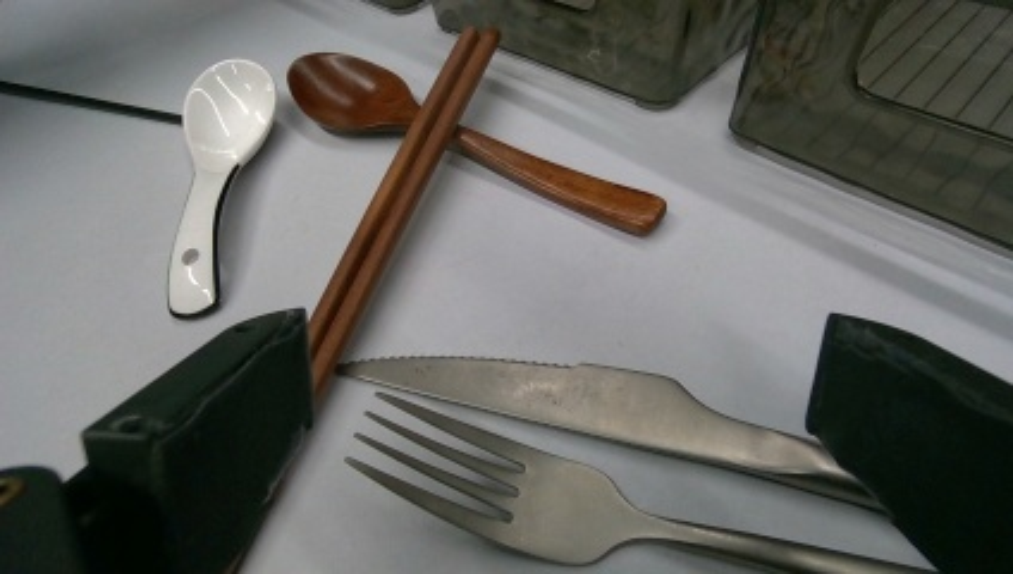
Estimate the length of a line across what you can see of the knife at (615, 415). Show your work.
Physical size ≈ 1.9 cm
Edge pixels: (609, 440), (626, 372)
Apparent size = √((626 - 609)² + (440 - 372)²) = 70 px
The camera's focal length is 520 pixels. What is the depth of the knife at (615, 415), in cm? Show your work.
Distance = focal length · physical size / apparent size = 520 · 1.9 / 70 = 14.1 cm
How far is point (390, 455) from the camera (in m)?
0.132
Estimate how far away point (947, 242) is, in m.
0.154
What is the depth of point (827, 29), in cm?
14.7
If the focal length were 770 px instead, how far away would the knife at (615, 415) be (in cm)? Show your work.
Distance = focal length · physical size / apparent size = 770 · 1.9 / 70 = 20.9 cm
